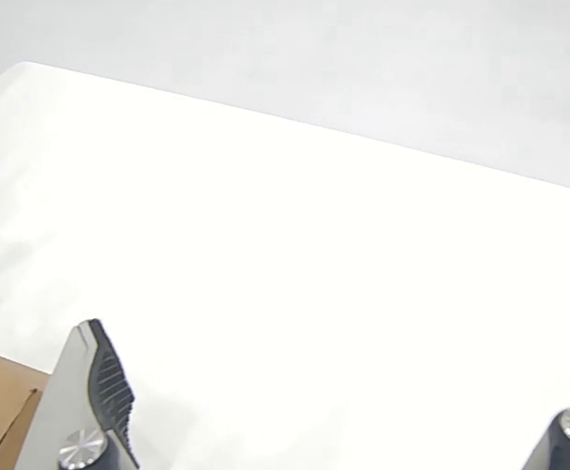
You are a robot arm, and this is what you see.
The distance between the camera and point (180, 154) comes out to 47.6 centimeters.
The camera sees point (13, 235) at a depth of 49.2 centimeters.
The distance from the camera to point (158, 268) is 40.3 centimeters.
